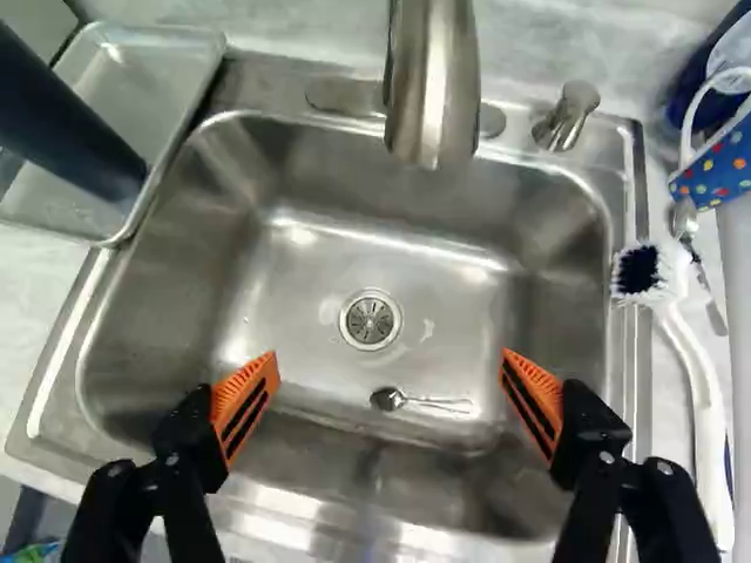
Query: Which edge should a side-to-side scan start from, left or right, if the drain at pixel (371, 316) is meant to come after the brush at pixel (650, 272)?
Result: Right
Query: Suppose someone mistakenly exchanged the positions of the faucet at pixel (431, 76) and the brush at pixel (650, 272). Would the faucet at pixel (431, 76) end up on the left or right of the brush at pixel (650, 272) from this camera's view?
Result: Right
Query: In the OpenGL convention, where the camera looks down the negative z axis, which object has a z value nearer to zero, the brush at pixel (650, 272) or the faucet at pixel (431, 76)?
Result: The faucet
Query: If both were the same real size, which would look bigger in the photo: the faucet at pixel (431, 76) or the drain at pixel (371, 316)?
Result: The faucet
Query: Suppose we store range-from-camera for the brush at pixel (650, 272) and the drain at pixel (371, 316). Which gets the maximum of the two ranges, the brush at pixel (650, 272) or the drain at pixel (371, 316)?
Result: The drain
